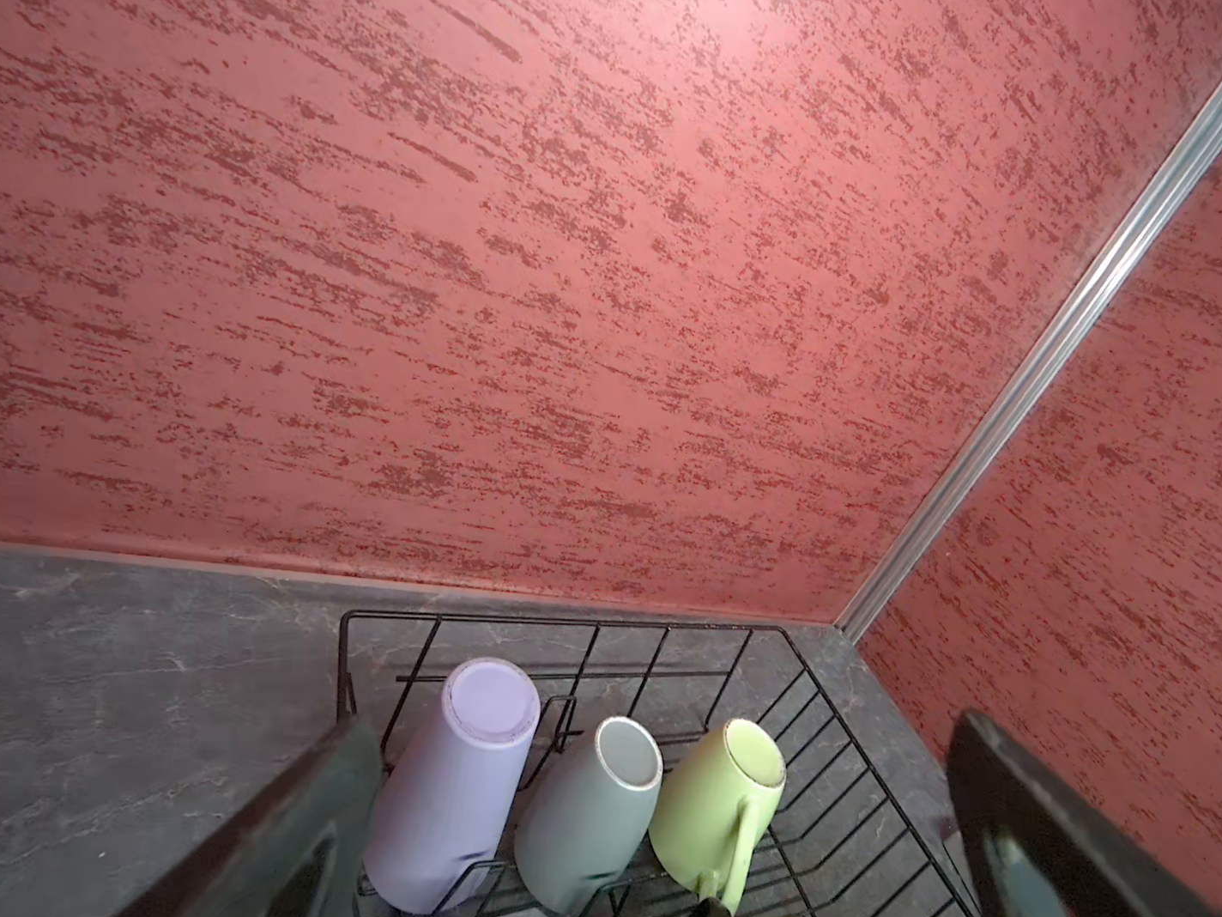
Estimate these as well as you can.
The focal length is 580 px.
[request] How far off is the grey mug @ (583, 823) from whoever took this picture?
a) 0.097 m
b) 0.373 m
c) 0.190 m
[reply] b
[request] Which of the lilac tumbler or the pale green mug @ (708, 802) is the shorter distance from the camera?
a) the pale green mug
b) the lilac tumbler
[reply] b
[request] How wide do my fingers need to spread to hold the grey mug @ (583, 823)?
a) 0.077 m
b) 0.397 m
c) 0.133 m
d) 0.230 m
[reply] a
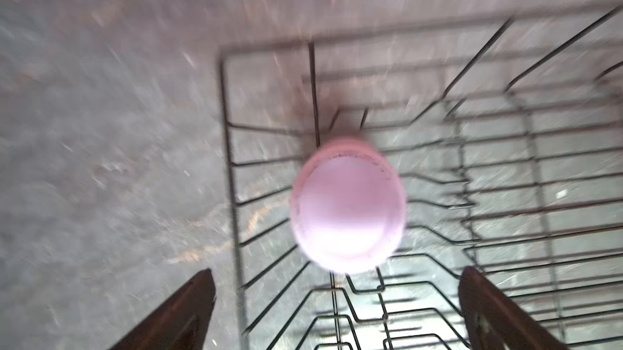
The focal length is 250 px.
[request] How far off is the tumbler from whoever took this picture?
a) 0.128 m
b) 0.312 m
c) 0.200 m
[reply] a
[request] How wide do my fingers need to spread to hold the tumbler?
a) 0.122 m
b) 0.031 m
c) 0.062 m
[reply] c
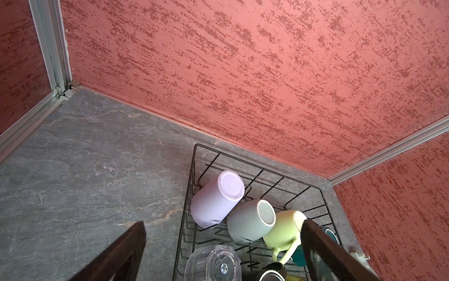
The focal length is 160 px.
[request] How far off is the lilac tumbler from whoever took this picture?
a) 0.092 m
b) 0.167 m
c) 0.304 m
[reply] c
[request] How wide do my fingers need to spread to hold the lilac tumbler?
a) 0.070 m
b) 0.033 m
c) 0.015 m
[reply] a
